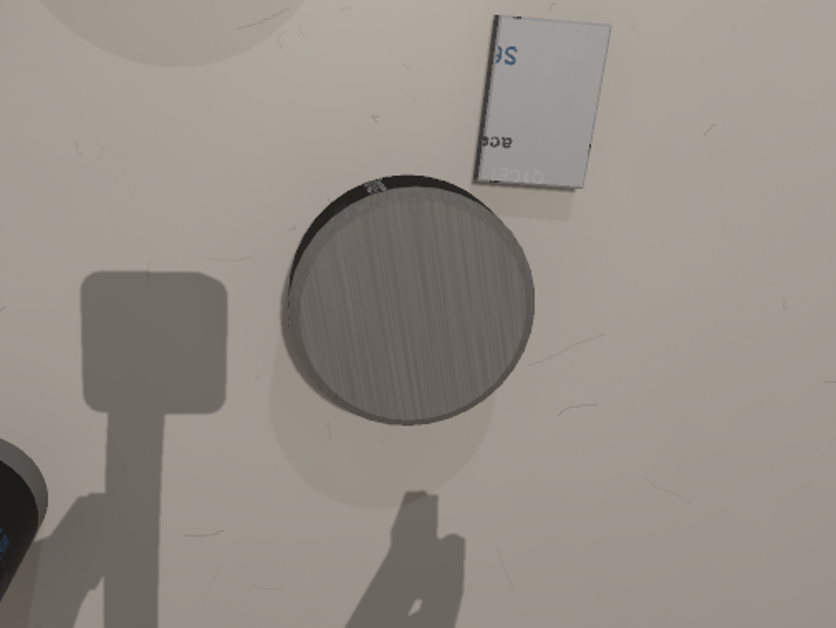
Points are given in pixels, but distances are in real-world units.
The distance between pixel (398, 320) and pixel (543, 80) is 0.094 meters.
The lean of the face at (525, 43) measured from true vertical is 90 degrees.
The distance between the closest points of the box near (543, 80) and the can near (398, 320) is 0.005 meters.
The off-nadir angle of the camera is 18 degrees.
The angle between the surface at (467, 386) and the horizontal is 0 degrees.
